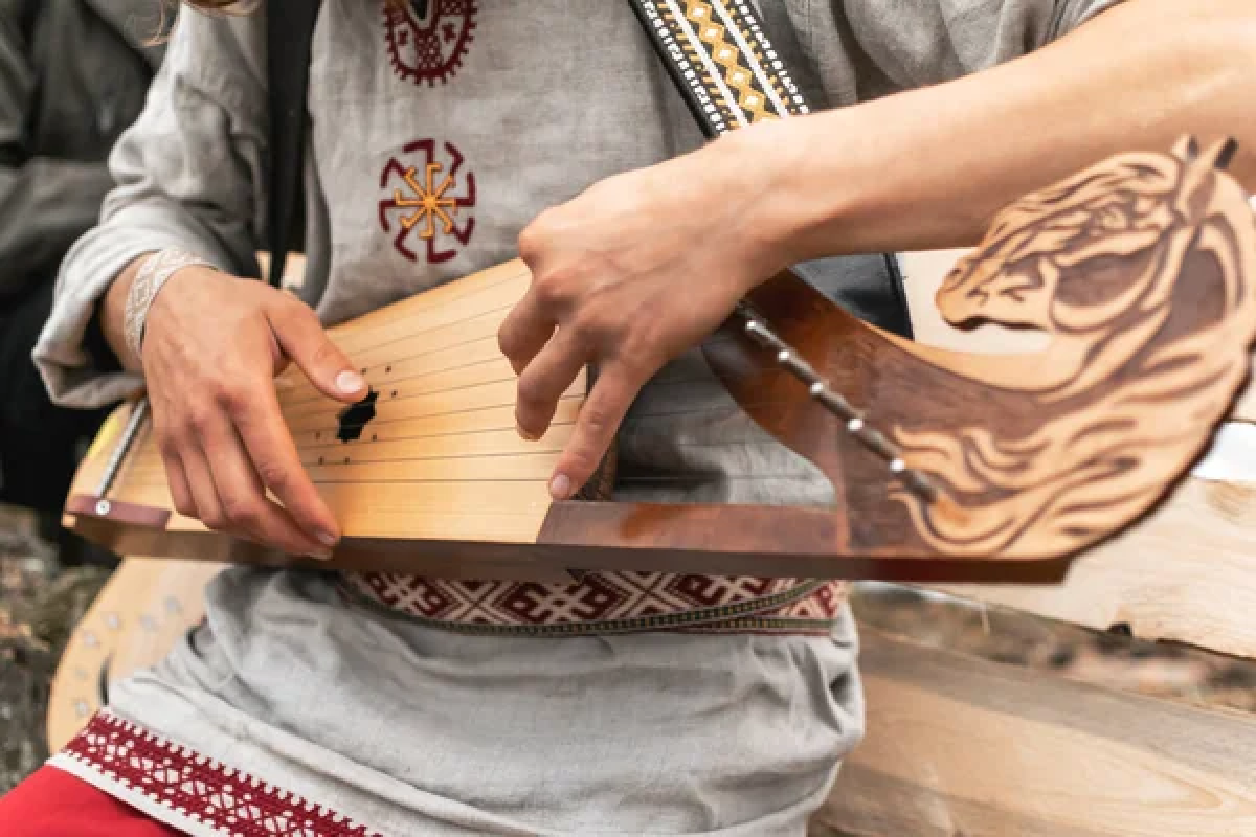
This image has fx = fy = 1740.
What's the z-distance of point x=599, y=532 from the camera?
The depth is 35.2 in.
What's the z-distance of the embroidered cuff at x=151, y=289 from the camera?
The depth is 47.3 in.
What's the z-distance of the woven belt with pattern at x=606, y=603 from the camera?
The depth is 43.6 in.
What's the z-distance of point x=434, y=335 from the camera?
The depth is 43.8 in.
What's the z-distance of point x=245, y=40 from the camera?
The depth is 50.7 in.
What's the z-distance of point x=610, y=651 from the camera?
The depth is 43.9 in.
